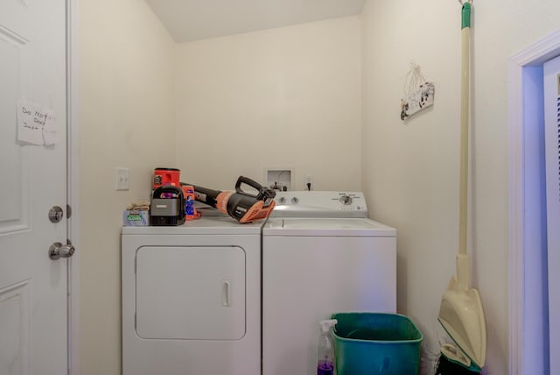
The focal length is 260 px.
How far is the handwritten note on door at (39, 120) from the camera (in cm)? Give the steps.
Endpoints: (37, 104), (37, 145)
Physical size ≈ 15.6 cm
Size in pixels = 145 − 104 = 41 px
Distance = focal length × physical size ÷ size in pixels = 260 × 15.6 ÷ 41 = 98.9 cm
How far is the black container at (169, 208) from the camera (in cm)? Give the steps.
Endpoints: (167, 185), (167, 226)
Physical size ≈ 22.6 cm
Size in pixels = 226 − 185 = 41 px
Distance = focal length × physical size ÷ size in pixels = 260 × 22.6 ÷ 41 = 143.3 cm
